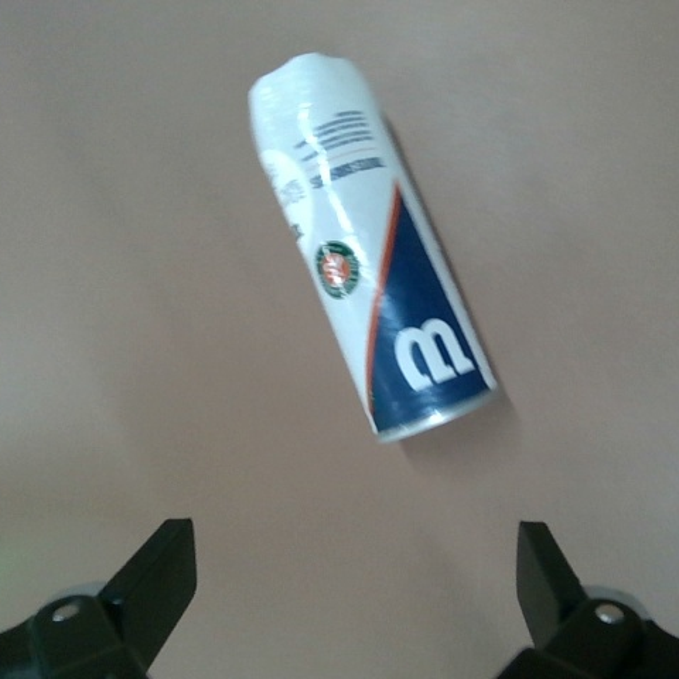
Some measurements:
Query: How far left/right must the TCP travel to sit in line with the can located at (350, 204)? Roughly is fine.
Result: Something like 0.01 m left.
Query: camera image wise should i go up or down to be aiming at the can
Result: Shift up, then it points at the can.
Query: How far does the arm still need to advance before the fingertips are even with the can? Roughly is fine.
Result: 0.13 m ahead.
